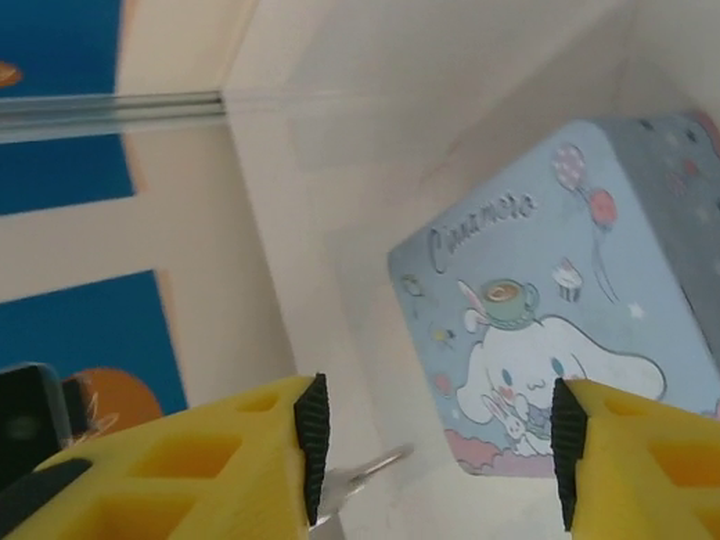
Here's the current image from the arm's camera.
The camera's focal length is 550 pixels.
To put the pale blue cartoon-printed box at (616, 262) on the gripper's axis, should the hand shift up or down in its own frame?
Down.

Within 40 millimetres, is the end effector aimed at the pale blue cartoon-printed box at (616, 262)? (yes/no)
No.

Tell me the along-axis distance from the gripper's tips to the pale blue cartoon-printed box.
About 91 millimetres.

